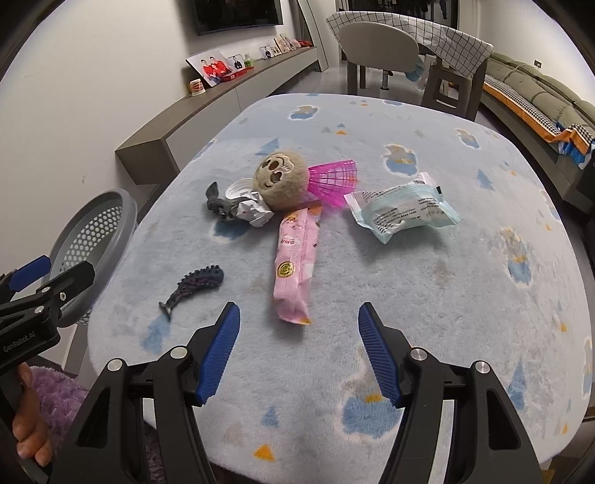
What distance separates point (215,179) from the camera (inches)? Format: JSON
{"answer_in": 12.3}
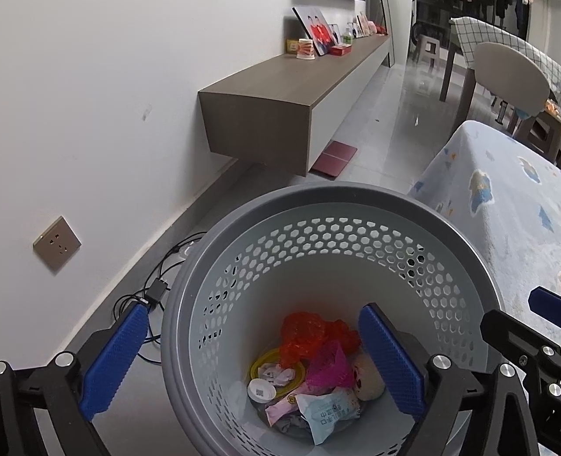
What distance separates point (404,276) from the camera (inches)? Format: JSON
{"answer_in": 10.8}
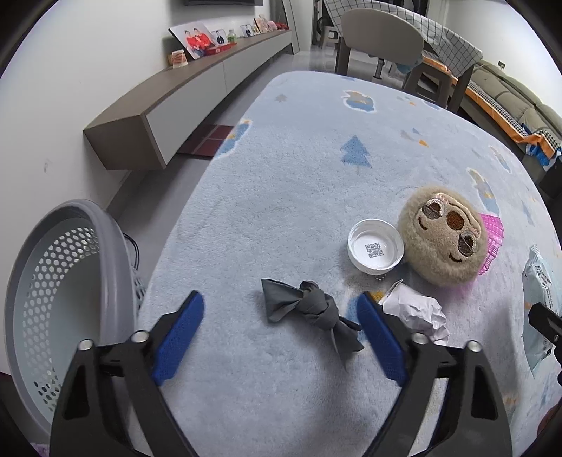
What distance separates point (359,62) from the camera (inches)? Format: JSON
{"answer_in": 86.8}
